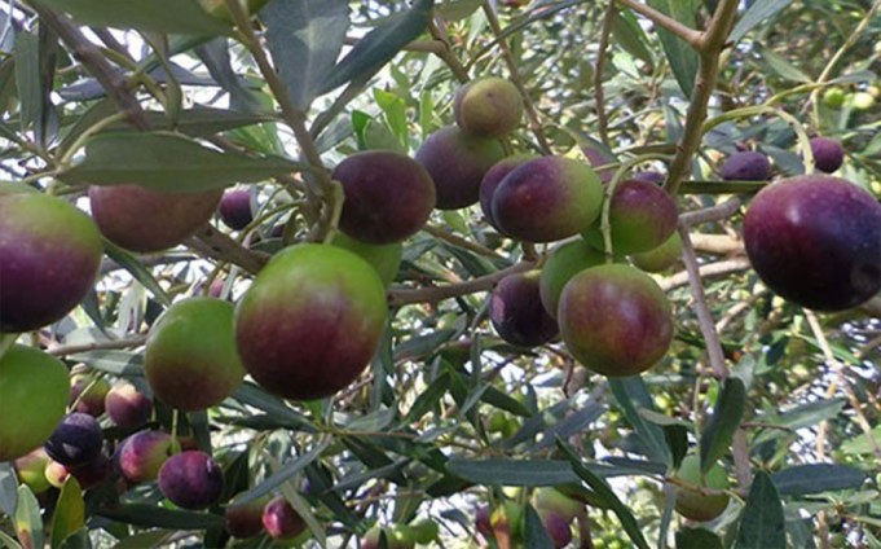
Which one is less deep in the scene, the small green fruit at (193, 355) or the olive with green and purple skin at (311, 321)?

the olive with green and purple skin

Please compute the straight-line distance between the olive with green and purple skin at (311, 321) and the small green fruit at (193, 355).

1.7 inches

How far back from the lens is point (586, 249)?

11.4 inches

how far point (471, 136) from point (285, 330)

4.1 inches

